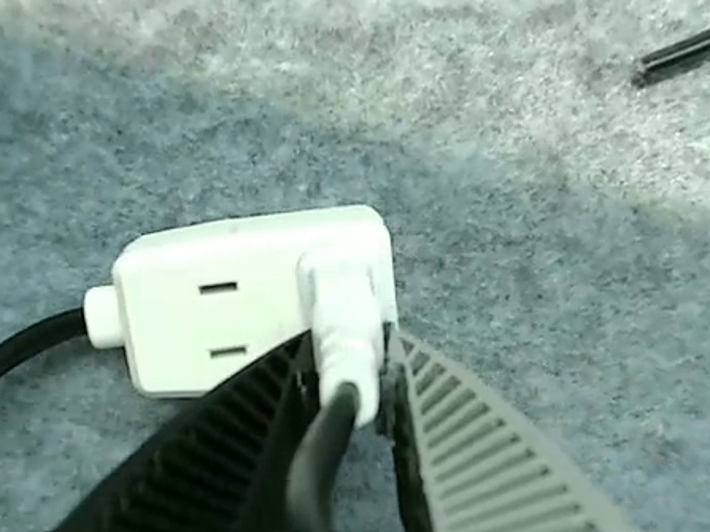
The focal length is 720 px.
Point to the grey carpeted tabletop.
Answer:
(688, 348)

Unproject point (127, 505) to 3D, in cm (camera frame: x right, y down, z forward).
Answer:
(-2.7, 2.9, 8.7)

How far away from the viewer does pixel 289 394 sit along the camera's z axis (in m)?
0.114

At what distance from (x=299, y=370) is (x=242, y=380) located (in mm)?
10

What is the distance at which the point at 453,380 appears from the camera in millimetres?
113

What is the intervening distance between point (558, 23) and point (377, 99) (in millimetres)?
52

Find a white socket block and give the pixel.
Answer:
[204, 310]

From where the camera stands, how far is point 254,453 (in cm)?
10.2

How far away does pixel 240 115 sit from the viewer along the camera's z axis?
0.201 meters

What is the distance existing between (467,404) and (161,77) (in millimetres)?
139

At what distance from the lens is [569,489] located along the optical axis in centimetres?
8.9

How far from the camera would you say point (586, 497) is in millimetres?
88

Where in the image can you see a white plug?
(342,296)

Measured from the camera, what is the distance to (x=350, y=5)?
0.638ft

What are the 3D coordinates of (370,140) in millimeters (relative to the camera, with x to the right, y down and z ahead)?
(4, -35, 198)

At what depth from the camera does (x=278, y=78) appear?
0.199 metres
